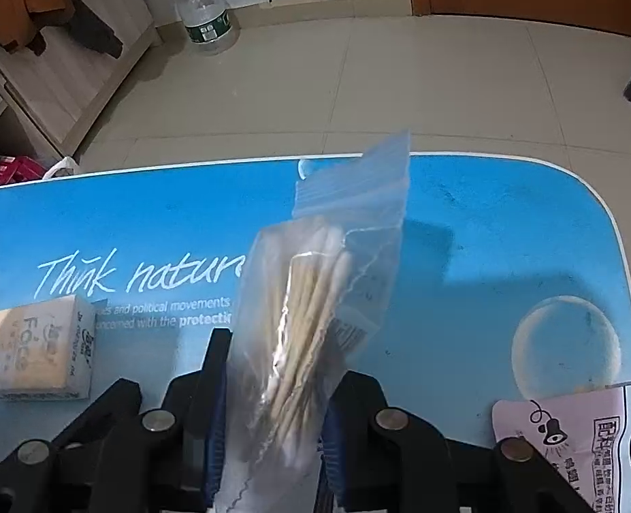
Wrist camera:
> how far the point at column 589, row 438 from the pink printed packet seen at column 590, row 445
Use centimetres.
0.3
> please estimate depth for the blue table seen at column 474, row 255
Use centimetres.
17.0
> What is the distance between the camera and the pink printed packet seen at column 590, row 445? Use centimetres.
11.3
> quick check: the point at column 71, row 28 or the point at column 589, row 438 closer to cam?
point at column 589, row 438
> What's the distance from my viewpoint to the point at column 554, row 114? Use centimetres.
90.4
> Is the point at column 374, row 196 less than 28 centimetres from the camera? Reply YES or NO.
YES
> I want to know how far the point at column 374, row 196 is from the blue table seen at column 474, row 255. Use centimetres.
7.3
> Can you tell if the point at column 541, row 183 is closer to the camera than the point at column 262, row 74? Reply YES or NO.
YES
